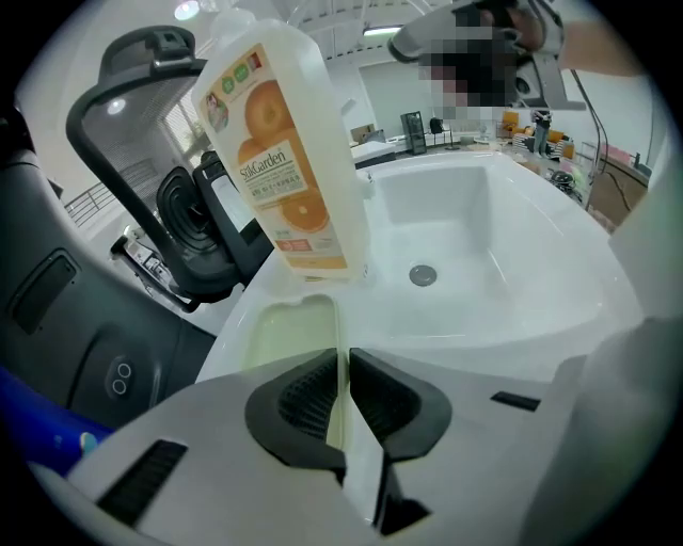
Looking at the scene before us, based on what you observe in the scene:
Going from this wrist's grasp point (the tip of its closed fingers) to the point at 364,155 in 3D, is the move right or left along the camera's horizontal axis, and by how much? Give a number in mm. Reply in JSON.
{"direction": "right", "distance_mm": 111}

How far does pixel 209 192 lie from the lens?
1.078ft

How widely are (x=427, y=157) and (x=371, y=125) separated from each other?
15.510 ft

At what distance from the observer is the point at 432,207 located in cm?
37.6

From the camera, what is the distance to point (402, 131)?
3.44m

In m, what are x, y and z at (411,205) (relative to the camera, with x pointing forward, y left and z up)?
(0.392, -0.182, 0.178)

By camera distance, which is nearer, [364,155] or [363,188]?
[363,188]

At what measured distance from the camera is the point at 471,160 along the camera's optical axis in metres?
0.28

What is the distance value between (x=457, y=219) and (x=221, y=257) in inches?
26.84

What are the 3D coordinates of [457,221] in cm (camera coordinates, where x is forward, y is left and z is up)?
(36.5, -30.3, 13.5)

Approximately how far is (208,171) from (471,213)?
0.69 m

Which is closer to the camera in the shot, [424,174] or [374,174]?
[424,174]

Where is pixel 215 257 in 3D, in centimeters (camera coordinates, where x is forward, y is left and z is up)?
(42.2, 39.0, 4.5)

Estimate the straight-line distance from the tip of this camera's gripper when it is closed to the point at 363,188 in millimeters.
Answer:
319

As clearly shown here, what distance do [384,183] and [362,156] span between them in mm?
547

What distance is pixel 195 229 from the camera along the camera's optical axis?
371mm

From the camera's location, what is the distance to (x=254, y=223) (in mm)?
454

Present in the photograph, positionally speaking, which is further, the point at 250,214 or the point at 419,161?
the point at 250,214

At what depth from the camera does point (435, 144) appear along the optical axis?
298.2 centimetres

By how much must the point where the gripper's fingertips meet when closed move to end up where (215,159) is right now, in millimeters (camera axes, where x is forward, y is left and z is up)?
(209, 353, 361)

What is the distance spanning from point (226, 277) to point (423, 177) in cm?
60.1

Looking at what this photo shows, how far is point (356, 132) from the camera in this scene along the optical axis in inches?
137.51

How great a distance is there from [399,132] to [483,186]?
4961mm

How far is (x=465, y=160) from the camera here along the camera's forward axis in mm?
291
